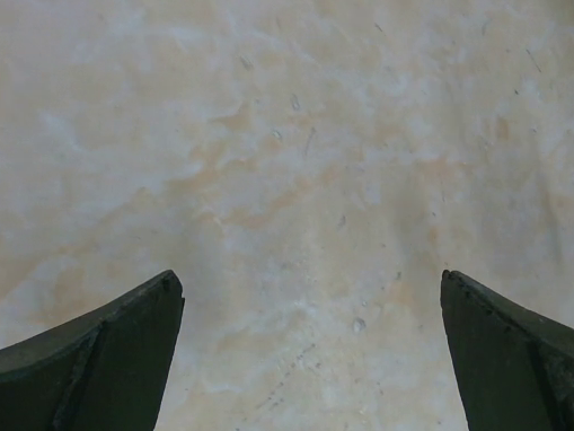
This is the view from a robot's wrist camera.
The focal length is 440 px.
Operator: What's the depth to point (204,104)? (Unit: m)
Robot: Around 0.260 m
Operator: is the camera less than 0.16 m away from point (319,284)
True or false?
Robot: False
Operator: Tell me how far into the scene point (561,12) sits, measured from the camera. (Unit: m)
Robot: Around 0.384 m
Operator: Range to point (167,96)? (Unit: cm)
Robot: Around 25.3 cm
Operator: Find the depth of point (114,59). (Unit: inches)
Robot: Around 9.7 in
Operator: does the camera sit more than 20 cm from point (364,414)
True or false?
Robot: True
